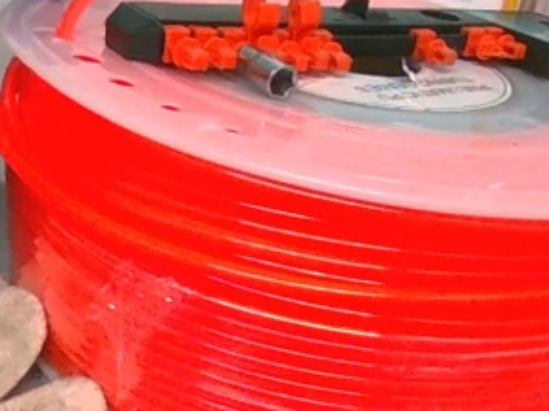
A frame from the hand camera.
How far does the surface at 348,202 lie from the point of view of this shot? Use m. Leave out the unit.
0.210
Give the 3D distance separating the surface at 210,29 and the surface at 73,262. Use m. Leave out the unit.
0.100
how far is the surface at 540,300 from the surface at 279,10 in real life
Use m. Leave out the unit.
0.145
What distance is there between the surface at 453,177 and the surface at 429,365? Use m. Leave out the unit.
0.061
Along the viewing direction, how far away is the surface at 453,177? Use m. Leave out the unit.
0.222
